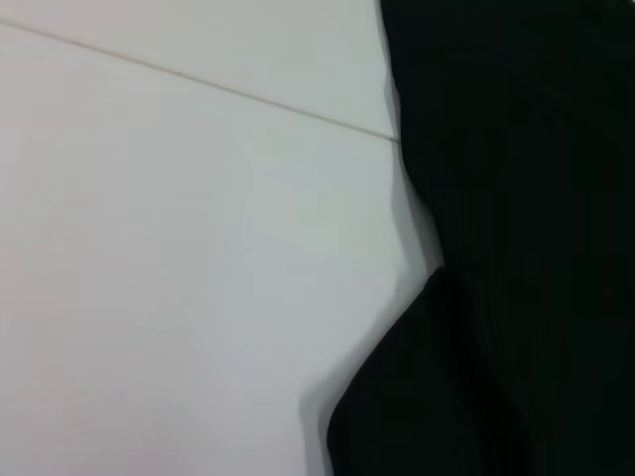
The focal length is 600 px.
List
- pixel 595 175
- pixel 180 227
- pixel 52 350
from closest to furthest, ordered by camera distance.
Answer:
1. pixel 52 350
2. pixel 180 227
3. pixel 595 175

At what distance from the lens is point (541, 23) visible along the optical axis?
0.487 metres

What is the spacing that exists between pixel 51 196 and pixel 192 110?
0.086 meters

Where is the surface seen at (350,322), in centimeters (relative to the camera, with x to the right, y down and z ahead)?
(1.7, 3.5, 25.7)

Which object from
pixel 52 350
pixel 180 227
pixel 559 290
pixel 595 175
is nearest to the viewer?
pixel 52 350

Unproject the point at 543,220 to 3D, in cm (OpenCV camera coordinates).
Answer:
(13.0, -1.1, 34.0)

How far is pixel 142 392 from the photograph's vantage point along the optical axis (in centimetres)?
20.7

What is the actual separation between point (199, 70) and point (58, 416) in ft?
0.627

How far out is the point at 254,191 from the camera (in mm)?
280

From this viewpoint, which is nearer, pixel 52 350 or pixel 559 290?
pixel 52 350

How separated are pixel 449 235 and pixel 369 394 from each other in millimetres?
104

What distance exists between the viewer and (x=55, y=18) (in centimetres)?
30.0

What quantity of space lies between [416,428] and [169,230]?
0.418 feet

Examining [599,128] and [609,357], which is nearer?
[609,357]

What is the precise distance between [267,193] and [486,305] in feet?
0.376

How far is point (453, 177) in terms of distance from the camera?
0.336m

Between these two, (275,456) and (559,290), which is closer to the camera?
(275,456)

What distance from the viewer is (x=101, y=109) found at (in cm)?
27.7

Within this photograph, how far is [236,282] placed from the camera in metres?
0.247

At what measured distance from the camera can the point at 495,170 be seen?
0.352 metres

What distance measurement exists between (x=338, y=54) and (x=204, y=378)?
9.08 inches

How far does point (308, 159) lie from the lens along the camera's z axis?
30.6 cm

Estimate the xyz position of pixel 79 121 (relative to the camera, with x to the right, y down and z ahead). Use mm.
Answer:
(-101, -53, 268)
